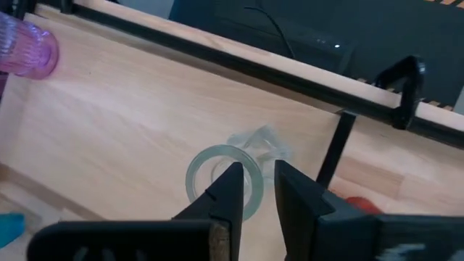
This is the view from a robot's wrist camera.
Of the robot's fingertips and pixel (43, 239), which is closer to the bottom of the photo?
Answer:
pixel (43, 239)
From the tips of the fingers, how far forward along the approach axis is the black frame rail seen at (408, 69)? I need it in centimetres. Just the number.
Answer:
22.4
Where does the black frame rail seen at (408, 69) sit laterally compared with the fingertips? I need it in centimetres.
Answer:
right: 21.8
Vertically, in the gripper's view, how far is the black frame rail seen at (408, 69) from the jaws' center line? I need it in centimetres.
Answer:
up: 2.3
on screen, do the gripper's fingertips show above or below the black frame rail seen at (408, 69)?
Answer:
below
